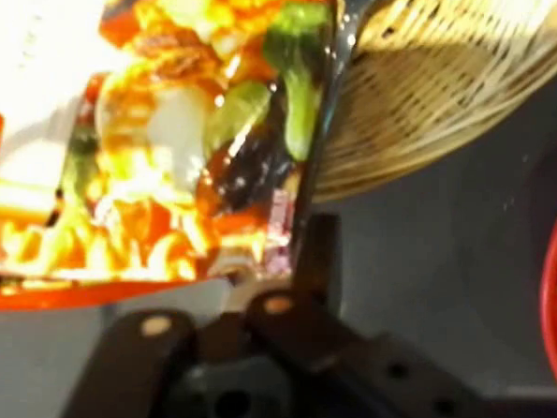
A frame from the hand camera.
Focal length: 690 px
[request] Can you tell how far the spot at (x=195, y=367) is from the camera? A rough figure will do.
[reply] The distance from the camera to the spot at (x=195, y=367) is 0.11 meters.
[request] depth from camera for the spot at (x=173, y=55)
A rough figure will do.
[reply] Seen from the camera, the spot at (x=173, y=55) lies at a depth of 0.18 meters.
[request] Give the depth of the spot at (x=142, y=375) relative to the camera. A rough figure will do.
[reply] From where the picture was taken, the spot at (x=142, y=375) is about 0.10 meters away.
[request] Which is nearer to us in this shot, the spot at (x=479, y=209) or the spot at (x=78, y=208)?
[reply] Weighing the spot at (x=479, y=209) against the spot at (x=78, y=208) for camera distance, the nearer is the spot at (x=78, y=208).
